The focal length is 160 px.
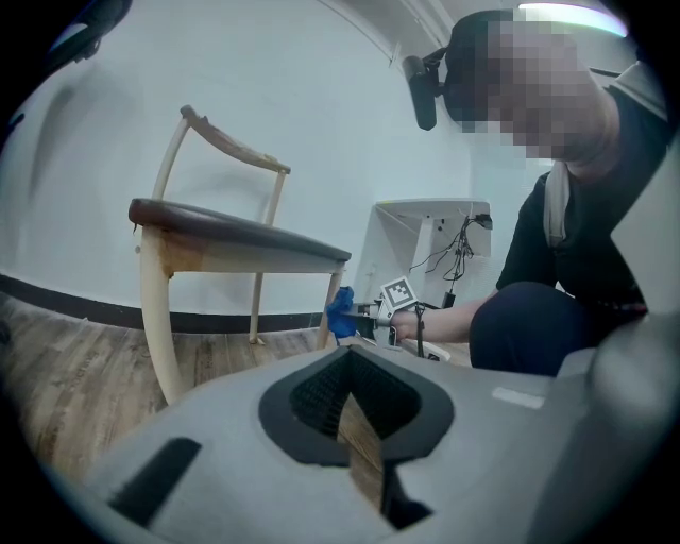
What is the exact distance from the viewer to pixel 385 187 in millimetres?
960

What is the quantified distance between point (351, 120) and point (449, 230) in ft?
2.867

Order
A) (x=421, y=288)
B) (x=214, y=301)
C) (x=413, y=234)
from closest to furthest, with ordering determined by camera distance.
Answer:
(x=214, y=301)
(x=421, y=288)
(x=413, y=234)

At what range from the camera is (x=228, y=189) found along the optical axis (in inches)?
18.31

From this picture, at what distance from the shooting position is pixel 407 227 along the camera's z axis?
120.0 centimetres

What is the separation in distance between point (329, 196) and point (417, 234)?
2.982 ft

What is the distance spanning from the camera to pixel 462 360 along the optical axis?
749 mm

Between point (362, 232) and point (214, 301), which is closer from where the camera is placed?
point (214, 301)

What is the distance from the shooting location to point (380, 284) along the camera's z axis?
113.9 cm

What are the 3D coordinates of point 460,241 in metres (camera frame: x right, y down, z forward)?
(0.508, -0.122, 0.607)

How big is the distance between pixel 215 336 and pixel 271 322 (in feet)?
0.795

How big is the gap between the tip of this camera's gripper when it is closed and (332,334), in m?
0.756

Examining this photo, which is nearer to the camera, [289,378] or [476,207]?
[289,378]

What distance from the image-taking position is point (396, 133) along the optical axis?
0.921 m

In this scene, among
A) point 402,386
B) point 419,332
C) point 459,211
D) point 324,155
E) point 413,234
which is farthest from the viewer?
point 413,234

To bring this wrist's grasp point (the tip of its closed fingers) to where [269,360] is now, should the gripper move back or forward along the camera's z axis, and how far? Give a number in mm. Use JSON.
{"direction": "forward", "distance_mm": 381}

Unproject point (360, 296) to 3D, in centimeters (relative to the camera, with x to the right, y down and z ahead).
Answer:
(10.7, 18.0, 103.1)

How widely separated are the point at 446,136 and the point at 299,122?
1.984 meters

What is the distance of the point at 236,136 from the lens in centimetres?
42.2

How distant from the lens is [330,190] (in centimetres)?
73.2

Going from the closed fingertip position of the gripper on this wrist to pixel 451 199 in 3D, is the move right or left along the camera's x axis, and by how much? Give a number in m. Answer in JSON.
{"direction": "right", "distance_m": 0.461}

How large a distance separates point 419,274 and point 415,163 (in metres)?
0.987

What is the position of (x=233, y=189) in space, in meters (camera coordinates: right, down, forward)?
(-0.400, -0.288, 0.475)

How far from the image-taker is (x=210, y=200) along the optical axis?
0.434m

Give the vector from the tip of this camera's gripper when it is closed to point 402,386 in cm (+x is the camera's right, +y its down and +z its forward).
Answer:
(1.9, 0.1, -4.8)

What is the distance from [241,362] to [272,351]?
128 mm

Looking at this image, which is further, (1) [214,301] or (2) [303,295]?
(2) [303,295]
